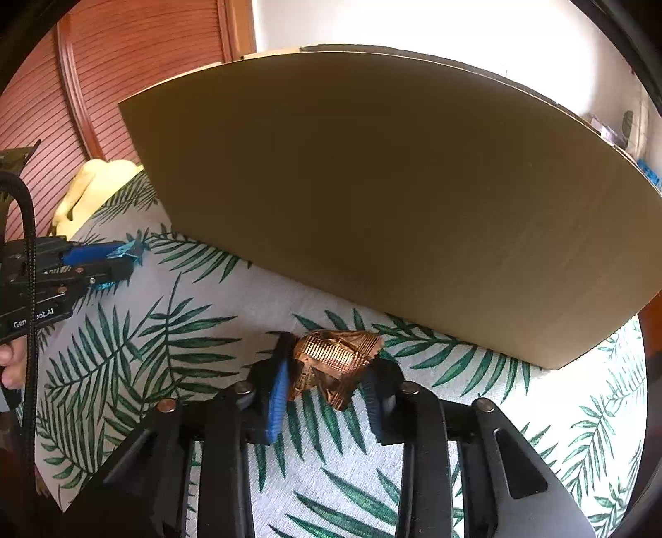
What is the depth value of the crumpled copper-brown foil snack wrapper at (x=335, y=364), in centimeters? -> 9.3
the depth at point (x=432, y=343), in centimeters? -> 12.5
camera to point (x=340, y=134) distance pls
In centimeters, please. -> 6.7
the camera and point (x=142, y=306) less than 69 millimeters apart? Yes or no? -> no
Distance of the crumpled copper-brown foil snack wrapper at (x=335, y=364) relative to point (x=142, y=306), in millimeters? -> 141
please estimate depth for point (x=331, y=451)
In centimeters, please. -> 9.5
